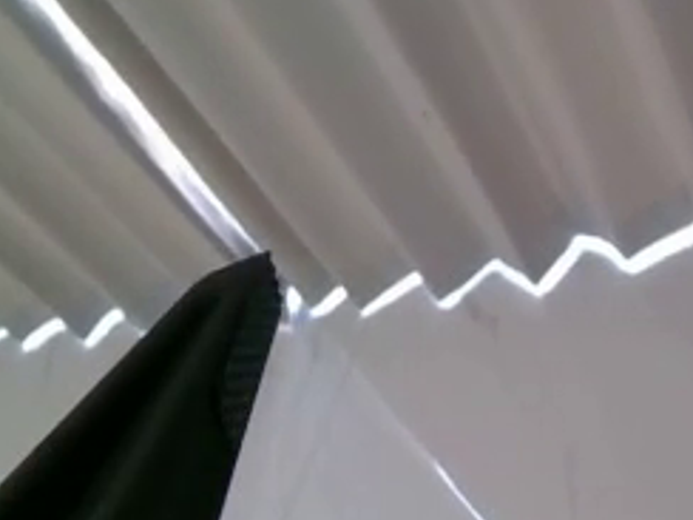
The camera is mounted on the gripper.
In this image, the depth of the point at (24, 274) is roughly 6.5 feet.
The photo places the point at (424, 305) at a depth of 5.3 feet.
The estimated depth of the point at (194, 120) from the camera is 5.1 feet.
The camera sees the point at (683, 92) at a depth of 4.1 feet.
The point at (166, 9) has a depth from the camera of 4.6 feet.
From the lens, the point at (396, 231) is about 5.2 feet away.
